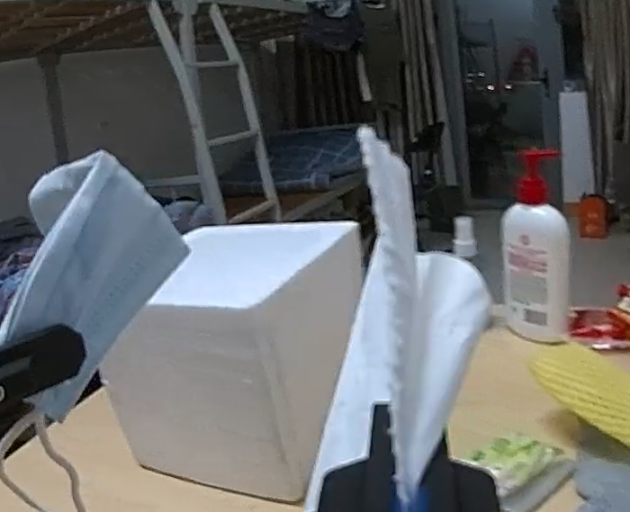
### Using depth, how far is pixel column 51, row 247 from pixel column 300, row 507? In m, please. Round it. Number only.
0.28

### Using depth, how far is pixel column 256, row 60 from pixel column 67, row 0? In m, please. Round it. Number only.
2.60

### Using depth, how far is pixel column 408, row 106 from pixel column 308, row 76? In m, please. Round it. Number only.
0.85

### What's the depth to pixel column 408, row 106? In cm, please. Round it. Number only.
375

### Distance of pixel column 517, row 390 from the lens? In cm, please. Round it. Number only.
46

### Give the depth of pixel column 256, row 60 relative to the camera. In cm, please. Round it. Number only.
400

